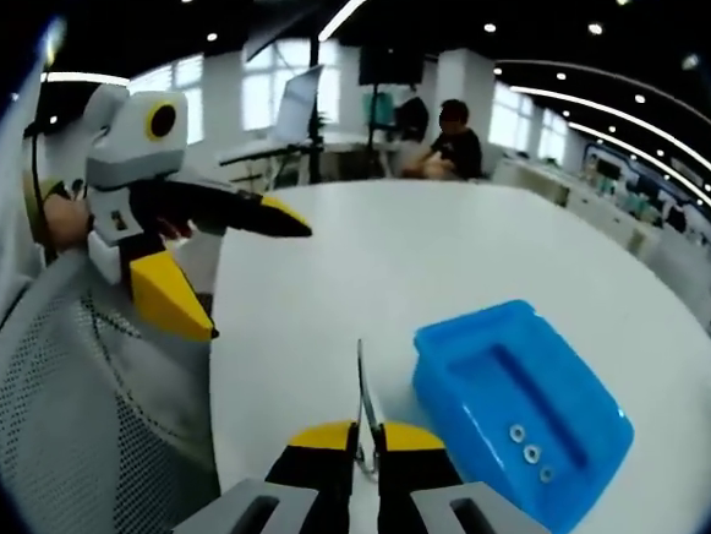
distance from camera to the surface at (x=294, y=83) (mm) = 699
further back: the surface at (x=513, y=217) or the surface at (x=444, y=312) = surface at (x=513, y=217)
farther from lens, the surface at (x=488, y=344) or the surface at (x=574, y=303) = surface at (x=574, y=303)
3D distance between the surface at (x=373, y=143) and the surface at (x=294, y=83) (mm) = 1293
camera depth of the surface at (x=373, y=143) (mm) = 1893
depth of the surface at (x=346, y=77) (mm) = 3159
